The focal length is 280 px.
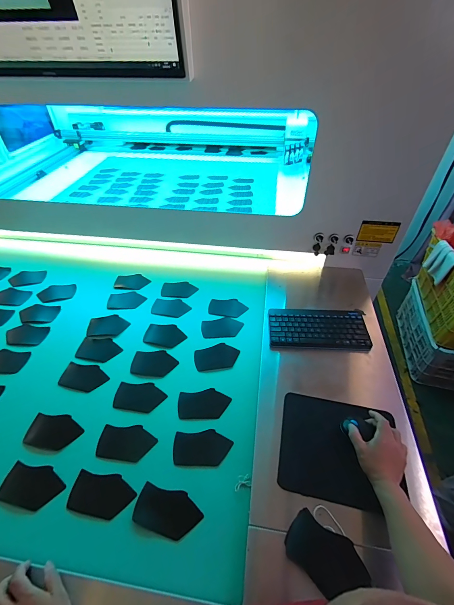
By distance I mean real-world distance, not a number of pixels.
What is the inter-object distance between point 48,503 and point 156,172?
1.920 meters

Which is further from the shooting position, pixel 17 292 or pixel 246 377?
pixel 17 292

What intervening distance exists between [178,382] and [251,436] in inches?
9.33

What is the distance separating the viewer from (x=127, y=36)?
2.193 feet

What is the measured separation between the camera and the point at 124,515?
21.86 inches

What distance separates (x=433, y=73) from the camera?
74.0cm

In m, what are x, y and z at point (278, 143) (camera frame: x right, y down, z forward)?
(0.385, -1.181, 2.100)

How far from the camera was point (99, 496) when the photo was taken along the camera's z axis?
579 millimetres

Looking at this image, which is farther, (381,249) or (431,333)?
(431,333)

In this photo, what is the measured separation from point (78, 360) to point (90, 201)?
1075 mm

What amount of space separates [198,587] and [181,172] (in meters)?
2.045

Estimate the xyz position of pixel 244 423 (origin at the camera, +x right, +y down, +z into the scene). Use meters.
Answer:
(0.041, 0.290, 0.675)

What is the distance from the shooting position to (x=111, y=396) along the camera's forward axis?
0.737 meters

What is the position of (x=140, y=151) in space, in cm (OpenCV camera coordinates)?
(-70.0, -122.2, 228.9)

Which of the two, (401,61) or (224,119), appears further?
(224,119)

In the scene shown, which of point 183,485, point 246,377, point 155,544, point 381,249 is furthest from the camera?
point 381,249

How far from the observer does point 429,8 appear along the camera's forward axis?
71.8cm

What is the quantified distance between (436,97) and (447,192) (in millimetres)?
1581

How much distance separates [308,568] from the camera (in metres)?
0.484

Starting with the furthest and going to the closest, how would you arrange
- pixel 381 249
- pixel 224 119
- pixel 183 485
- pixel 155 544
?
pixel 224 119 → pixel 381 249 → pixel 183 485 → pixel 155 544

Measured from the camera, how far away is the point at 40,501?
22.53 inches

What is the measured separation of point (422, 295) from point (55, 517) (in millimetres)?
1939

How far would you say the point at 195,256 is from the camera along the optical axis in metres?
1.178
